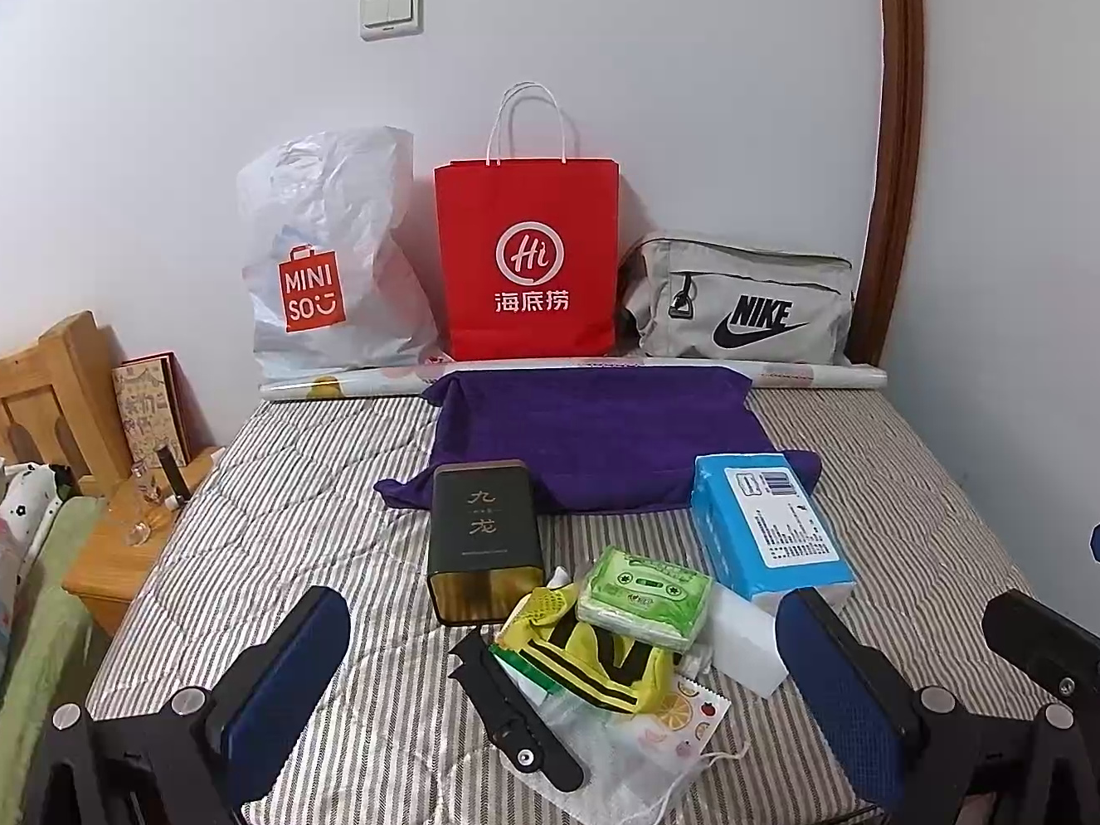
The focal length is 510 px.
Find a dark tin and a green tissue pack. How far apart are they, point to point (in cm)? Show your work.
Dark tin: pixel (484, 538), depth ~ 34.8 cm
Green tissue pack: pixel (644, 599), depth ~ 29.4 cm
Offset across the image ~ 10.7 cm
Depth offset = 34.8 - 29.4 = 5.4 cm
Straight-line distance = sqrt(offset across the image**2 + depth offset**2) = sqrt(10.7**2 + 5.4**2) = 12.0 cm
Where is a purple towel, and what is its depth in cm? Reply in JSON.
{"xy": [596, 442], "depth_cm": 54.6}
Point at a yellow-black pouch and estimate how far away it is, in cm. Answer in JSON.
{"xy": [584, 658], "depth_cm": 29.1}
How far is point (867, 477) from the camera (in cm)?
51.0
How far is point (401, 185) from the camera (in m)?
0.550
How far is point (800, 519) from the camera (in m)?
0.371
